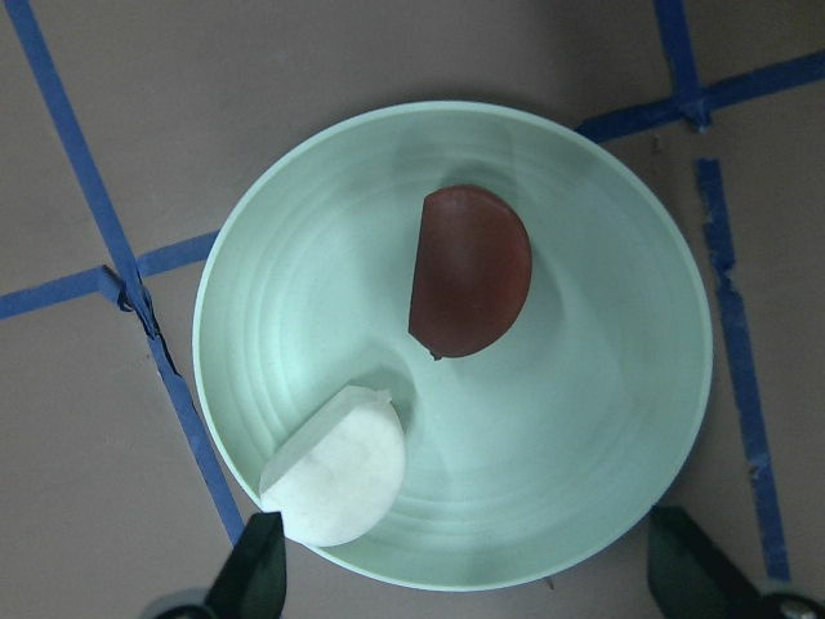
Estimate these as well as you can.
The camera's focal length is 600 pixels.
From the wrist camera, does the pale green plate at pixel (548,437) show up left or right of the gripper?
right
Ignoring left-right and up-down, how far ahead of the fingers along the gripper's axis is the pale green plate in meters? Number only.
0.098
